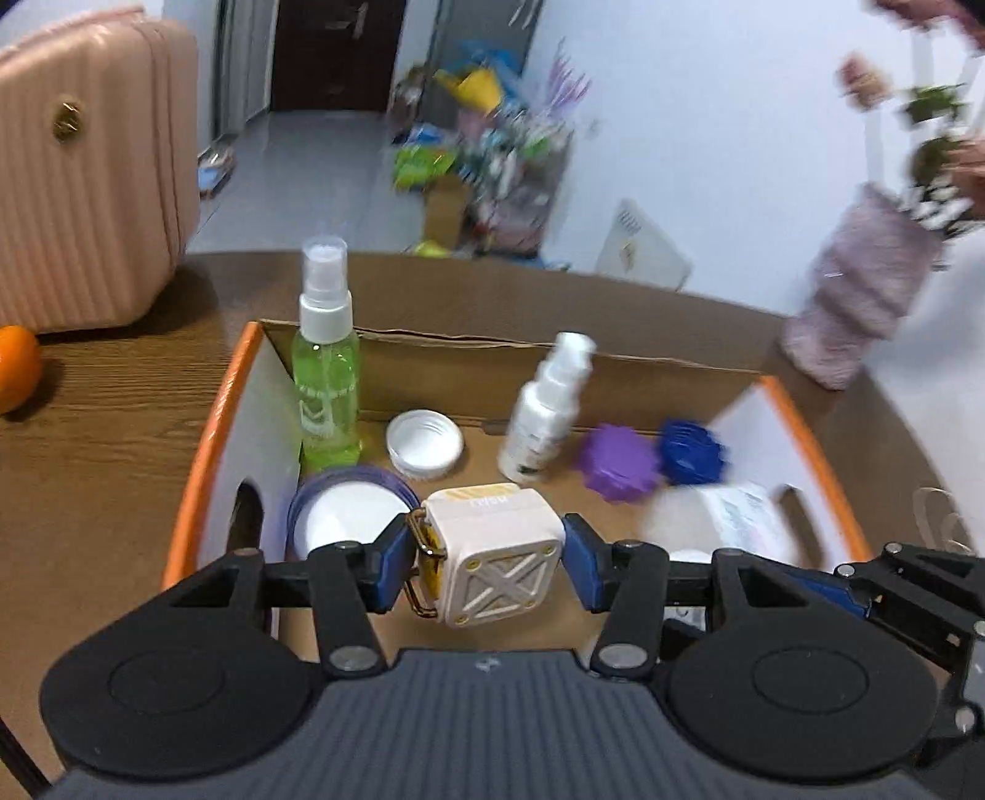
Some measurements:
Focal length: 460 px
(1) Which sits in front relative to the camera, the small white spray bottle at column 548, row 412 or the cream square speaker at column 496, row 554?
Solution: The cream square speaker.
(2) Need to know the nearer one: the purple knob at column 612, row 461 or the cardboard box at column 208, row 444.
Solution: The cardboard box.
(3) Looking at the white lid at column 424, row 444, how wide is it? In metres, please. Round it.
Solution: Approx. 0.04 m.
(4) Is the blue knob at column 692, row 452 farther from the camera than the green spray bottle at column 325, row 375, or is it the other way around?
Solution: The blue knob.
